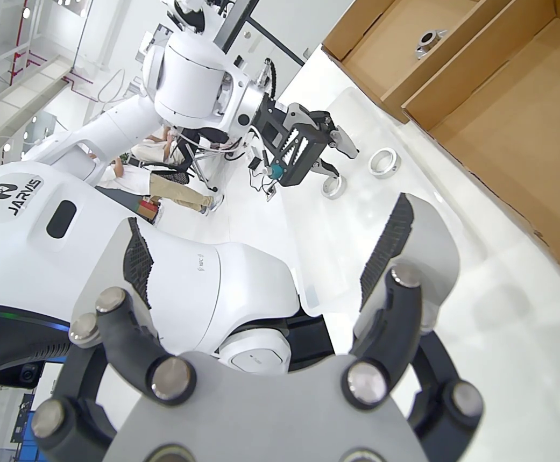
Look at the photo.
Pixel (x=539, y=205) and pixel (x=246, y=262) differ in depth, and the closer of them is pixel (x=539, y=205).
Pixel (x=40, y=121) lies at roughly 5164 mm from the camera.
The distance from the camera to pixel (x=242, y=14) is 742 mm.
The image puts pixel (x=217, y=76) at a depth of 294 mm.
